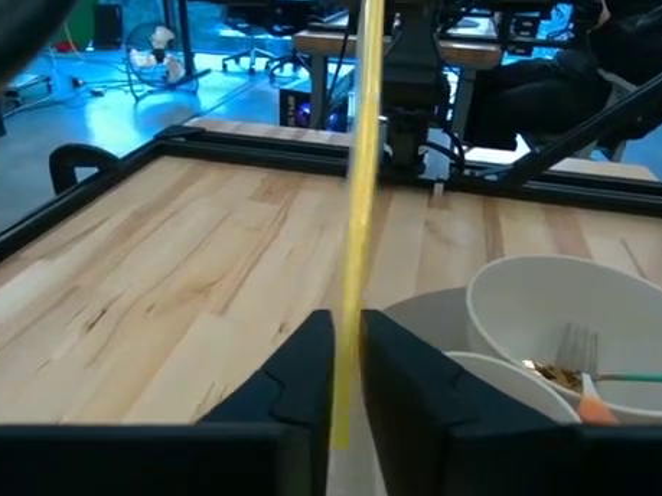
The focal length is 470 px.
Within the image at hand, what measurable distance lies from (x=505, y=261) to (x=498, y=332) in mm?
53

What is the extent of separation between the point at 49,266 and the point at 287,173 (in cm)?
33.3

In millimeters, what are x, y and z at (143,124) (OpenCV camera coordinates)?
(-1451, -954, 3535)

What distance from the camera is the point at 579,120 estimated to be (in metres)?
2.069

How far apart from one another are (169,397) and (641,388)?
1.042ft

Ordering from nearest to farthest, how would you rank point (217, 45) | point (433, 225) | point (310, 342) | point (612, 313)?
1. point (310, 342)
2. point (612, 313)
3. point (433, 225)
4. point (217, 45)

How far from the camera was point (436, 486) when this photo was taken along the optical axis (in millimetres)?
62

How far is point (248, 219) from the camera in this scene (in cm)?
54.9

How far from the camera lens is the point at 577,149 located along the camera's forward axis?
23.11 inches

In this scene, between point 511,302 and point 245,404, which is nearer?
point 245,404

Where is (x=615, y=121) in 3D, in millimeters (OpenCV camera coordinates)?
(333, -148, 565)

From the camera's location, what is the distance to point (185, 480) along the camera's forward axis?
0.035 m

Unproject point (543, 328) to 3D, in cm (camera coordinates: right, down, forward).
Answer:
(16.0, 6.1, 36.1)

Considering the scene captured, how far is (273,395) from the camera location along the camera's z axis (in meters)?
0.065

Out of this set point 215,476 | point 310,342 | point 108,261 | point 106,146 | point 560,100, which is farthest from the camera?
point 106,146

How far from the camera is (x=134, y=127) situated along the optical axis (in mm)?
3466

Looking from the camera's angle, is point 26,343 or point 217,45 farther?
point 217,45

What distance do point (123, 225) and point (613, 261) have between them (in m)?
0.539

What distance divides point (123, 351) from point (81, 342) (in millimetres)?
38

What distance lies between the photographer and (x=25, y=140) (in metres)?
3.191

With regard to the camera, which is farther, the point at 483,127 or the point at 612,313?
the point at 483,127

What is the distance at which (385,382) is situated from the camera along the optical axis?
0.083 metres

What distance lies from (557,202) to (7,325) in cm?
62.3
